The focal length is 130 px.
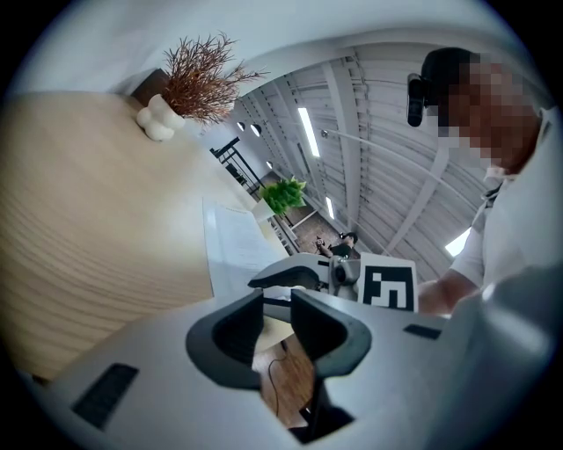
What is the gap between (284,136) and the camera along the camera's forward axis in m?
4.573

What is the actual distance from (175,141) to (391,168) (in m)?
2.932

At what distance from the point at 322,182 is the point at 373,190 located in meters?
2.124

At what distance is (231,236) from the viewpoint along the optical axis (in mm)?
266

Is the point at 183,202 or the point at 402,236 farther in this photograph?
the point at 402,236

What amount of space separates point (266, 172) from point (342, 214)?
3.374 m

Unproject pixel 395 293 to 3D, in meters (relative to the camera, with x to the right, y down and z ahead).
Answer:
(0.111, 0.067, 0.097)

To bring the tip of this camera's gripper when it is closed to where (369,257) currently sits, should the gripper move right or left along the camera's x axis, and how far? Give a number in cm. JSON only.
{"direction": "right", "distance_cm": 9.0}

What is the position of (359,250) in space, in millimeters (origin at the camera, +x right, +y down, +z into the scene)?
(2736, 897, 4240)

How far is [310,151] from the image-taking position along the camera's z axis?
3.829 meters

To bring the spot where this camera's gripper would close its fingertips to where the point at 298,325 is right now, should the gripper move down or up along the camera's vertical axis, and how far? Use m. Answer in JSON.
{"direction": "down", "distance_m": 0.025}

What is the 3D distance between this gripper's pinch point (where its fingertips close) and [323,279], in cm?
6.7

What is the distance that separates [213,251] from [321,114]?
11.528ft

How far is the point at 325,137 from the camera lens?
218.7 centimetres

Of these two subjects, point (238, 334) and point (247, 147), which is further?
point (247, 147)

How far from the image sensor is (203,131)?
1.530 metres

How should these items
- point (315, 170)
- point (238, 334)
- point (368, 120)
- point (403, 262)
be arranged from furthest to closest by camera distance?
point (315, 170)
point (368, 120)
point (403, 262)
point (238, 334)

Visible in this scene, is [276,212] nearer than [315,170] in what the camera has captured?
Yes

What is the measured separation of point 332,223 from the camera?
4.716 meters

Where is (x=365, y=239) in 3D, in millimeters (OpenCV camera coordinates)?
(2872, 511, 4090)

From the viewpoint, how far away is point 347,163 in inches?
96.44

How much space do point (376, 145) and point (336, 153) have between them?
5.406 feet

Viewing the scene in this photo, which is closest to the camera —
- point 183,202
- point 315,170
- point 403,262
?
point 403,262

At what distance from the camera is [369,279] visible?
0.384ft

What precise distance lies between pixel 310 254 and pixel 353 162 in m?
2.990

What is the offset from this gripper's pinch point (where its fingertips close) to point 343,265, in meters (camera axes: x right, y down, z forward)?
(0.061, -0.008, 0.026)

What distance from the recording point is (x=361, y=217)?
3837 mm
